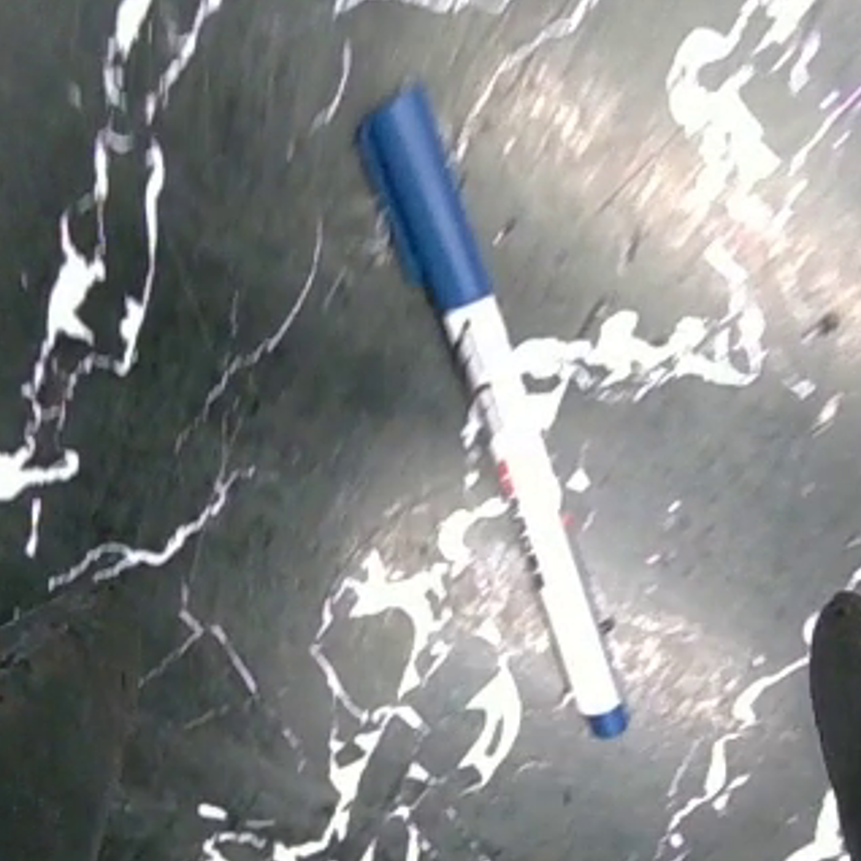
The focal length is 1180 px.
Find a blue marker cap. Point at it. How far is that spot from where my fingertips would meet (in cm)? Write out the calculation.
Where the fingertips would meet: at (469, 612), depth ≈ 14.9 cm
Blue marker cap: at (402, 142), depth ≈ 21.9 cm
Ahead = object depth − fingertip depth = 21.9 − 14.9 = 7.0 cm
Right of the fingertips ≈ -1.4 cm
Down from the fingertips ≈ -7.9 cm
Total distance = √(ahead² + right² + down²) = √(7.0² + (-1.4)² + (-7.9)²) = 10.6 cm
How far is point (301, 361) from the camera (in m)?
0.236
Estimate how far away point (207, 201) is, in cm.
22.6
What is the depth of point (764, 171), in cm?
23.8
